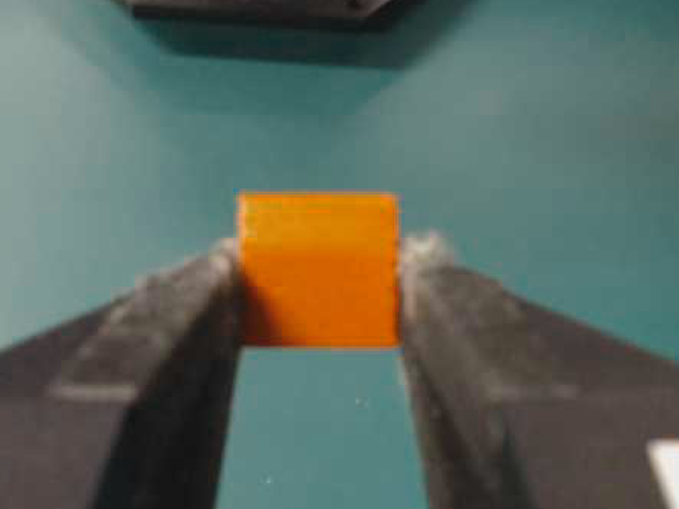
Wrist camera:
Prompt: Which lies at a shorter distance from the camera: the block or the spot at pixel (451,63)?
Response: block

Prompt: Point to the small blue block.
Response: Not found

